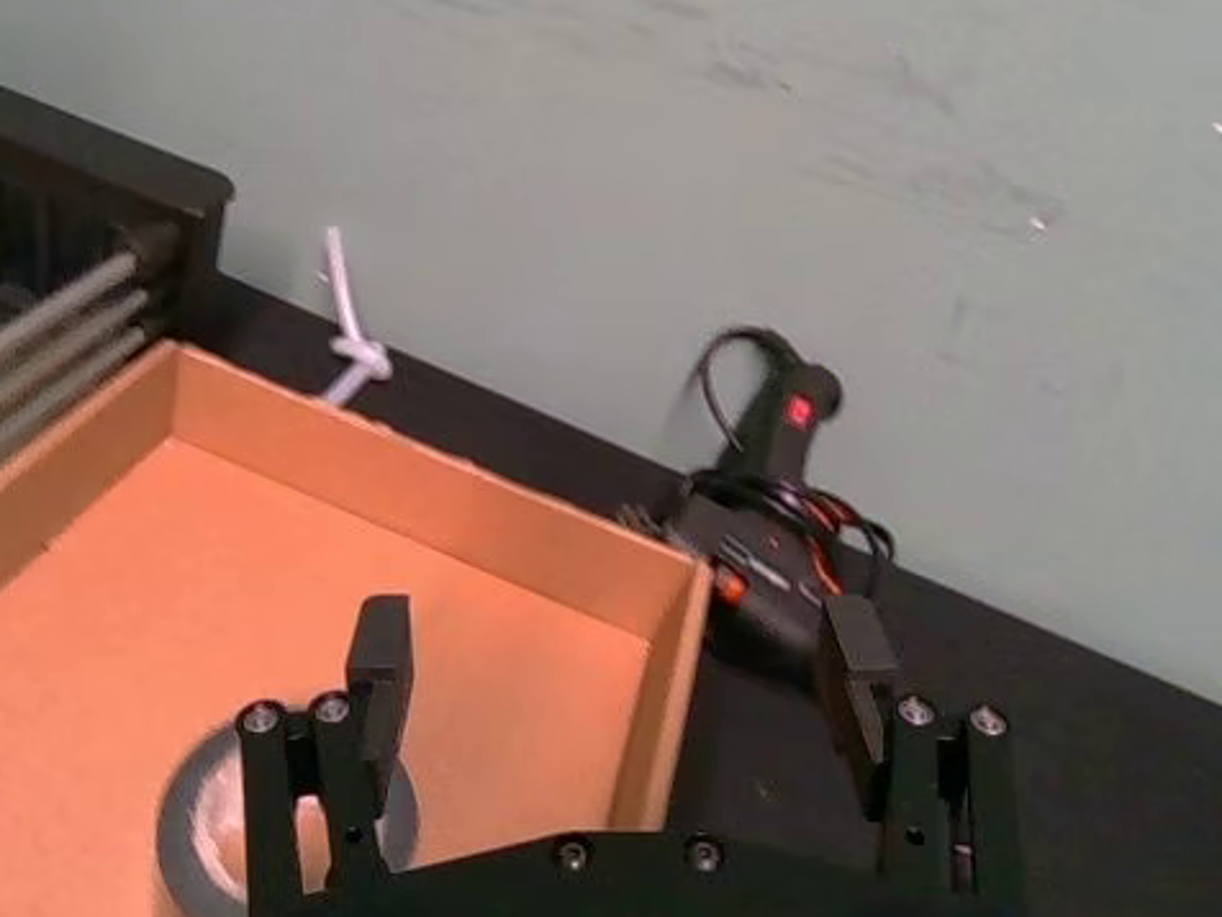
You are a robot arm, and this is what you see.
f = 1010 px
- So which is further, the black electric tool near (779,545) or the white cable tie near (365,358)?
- the white cable tie
